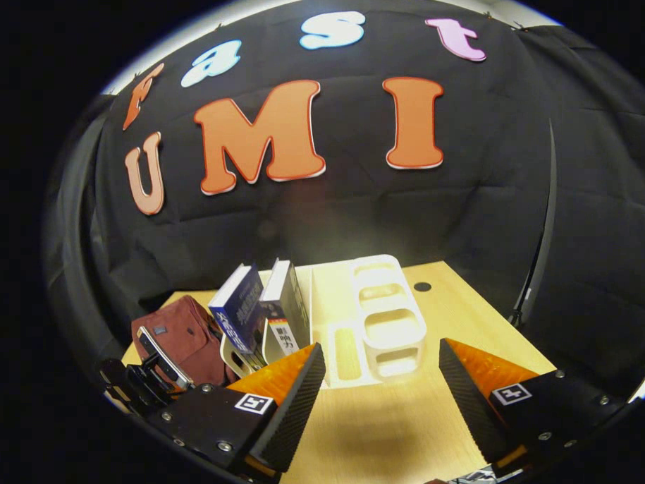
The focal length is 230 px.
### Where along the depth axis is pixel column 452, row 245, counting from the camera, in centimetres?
69.1

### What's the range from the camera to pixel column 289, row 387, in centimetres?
9.0

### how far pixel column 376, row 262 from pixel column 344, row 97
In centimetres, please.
47.4

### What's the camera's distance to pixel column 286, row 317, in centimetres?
32.8

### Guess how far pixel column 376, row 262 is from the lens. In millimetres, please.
467

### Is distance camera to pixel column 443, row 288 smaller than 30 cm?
nope

